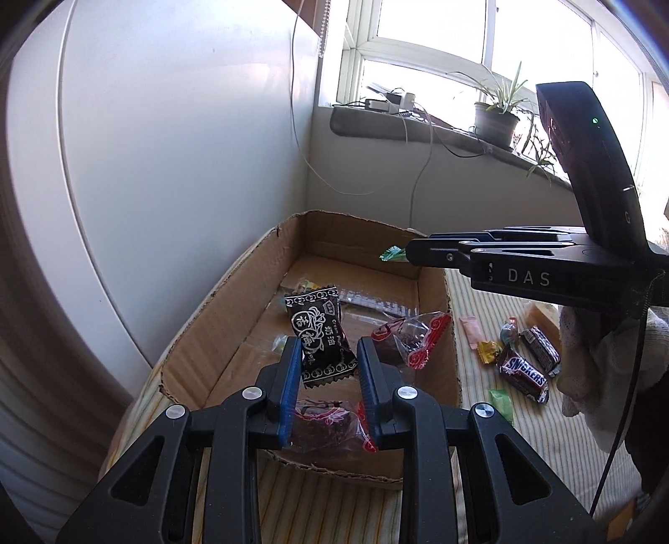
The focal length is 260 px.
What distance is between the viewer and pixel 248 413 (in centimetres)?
7.0

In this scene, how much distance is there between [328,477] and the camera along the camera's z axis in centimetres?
13.2

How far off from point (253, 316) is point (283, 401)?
16.2cm

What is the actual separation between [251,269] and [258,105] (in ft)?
0.823

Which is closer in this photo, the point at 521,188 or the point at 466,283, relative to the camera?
the point at 466,283

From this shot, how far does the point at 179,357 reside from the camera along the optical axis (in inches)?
5.29

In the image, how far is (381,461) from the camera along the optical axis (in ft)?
0.465

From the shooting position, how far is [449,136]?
528mm

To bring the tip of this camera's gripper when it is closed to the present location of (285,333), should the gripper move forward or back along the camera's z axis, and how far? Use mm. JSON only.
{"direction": "forward", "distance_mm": 97}

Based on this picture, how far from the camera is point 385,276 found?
0.313 metres

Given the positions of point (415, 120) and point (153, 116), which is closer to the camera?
point (153, 116)

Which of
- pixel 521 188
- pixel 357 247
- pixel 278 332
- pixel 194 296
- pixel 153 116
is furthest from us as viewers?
pixel 521 188

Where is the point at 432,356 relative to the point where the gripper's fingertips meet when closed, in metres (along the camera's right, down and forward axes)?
(0.081, 0.027, 0.051)

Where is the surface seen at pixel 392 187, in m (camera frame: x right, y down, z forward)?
(0.167, -0.237, 0.638)

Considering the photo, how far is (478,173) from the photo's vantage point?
1.840 feet

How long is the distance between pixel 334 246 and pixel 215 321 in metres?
0.189

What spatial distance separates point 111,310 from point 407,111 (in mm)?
747

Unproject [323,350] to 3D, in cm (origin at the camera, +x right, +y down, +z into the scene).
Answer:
(-0.3, 3.6, 12.2)

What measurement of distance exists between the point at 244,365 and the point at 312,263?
0.159m

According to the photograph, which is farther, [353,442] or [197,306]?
[197,306]

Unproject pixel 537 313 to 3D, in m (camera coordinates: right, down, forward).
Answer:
(0.274, 0.047, 0.254)

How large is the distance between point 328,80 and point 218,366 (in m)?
0.748

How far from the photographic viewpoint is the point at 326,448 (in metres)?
0.122

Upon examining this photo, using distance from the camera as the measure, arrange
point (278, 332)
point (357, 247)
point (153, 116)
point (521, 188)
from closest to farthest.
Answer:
point (153, 116)
point (278, 332)
point (357, 247)
point (521, 188)

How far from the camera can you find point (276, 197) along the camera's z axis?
47.6cm

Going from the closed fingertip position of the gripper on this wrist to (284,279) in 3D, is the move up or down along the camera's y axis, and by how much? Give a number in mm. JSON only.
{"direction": "up", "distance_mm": 33}

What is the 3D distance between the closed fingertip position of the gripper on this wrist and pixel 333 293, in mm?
27
